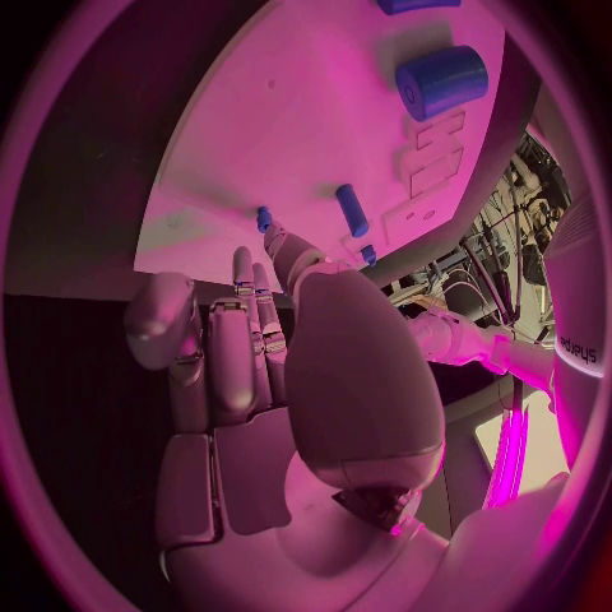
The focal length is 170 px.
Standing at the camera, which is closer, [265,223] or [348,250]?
[265,223]

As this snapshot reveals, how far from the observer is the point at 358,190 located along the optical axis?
161 millimetres

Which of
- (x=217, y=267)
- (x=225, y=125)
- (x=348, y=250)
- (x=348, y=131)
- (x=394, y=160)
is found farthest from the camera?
(x=348, y=250)

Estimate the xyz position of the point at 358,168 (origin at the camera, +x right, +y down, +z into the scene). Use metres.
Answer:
(0.054, -0.102, 0.136)

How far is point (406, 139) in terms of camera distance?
0.363 ft

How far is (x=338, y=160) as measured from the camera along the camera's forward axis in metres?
0.12

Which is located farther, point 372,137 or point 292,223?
point 292,223

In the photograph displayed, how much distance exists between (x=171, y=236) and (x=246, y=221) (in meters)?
0.08

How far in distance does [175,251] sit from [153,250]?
24 mm

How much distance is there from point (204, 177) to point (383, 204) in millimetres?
200

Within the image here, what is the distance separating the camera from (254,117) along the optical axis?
7.8 centimetres

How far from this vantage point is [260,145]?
0.314 ft

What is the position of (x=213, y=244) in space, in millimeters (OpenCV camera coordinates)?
(-95, -53, 168)

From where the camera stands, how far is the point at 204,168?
0.09 meters

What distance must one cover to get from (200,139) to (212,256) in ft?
0.41

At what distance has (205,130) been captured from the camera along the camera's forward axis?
0.238ft

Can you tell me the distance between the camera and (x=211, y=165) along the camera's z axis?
0.09 metres

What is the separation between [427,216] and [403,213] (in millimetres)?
76

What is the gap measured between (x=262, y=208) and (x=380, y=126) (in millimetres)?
116

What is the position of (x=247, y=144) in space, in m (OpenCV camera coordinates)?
(-0.035, -0.086, 0.092)

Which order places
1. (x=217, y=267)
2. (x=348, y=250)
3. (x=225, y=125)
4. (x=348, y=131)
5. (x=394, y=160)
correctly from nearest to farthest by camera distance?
(x=225, y=125) → (x=348, y=131) → (x=394, y=160) → (x=217, y=267) → (x=348, y=250)

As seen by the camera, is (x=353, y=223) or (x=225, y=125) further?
(x=353, y=223)

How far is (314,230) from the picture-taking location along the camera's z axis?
0.20 metres
